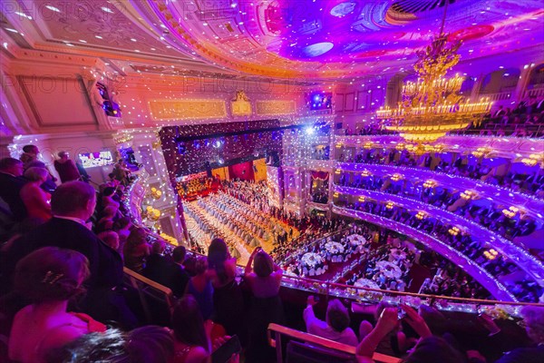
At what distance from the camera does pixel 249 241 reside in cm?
1379

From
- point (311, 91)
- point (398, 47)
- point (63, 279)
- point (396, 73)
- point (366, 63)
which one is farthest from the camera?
point (311, 91)

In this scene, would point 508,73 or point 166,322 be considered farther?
point 508,73

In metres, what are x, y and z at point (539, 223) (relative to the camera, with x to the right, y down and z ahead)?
(11.31, 1.79, 8.64)

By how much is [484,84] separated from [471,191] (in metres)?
5.84

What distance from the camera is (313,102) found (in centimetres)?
1524

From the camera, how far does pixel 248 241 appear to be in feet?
45.4

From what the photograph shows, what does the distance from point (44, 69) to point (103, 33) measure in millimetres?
2139

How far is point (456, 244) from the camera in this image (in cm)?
1093

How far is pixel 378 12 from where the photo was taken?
16.7 feet

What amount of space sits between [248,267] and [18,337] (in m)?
2.16

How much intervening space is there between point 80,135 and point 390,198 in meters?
16.7

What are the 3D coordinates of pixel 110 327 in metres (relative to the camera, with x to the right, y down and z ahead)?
(-1.30, 1.17, 1.63)

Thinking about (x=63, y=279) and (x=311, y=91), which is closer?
(x=63, y=279)

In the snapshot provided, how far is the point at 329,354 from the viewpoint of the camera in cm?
170

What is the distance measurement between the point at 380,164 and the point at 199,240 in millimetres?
13943

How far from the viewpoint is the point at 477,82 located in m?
11.1

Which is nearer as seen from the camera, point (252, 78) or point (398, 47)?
point (398, 47)

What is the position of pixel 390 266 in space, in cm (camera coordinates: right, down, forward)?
(627, 449, 1081)

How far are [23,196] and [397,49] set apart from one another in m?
11.1

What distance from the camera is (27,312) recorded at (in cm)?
110

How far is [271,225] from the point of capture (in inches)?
598

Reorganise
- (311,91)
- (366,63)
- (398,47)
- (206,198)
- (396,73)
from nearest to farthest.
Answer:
1. (398,47)
2. (366,63)
3. (396,73)
4. (311,91)
5. (206,198)
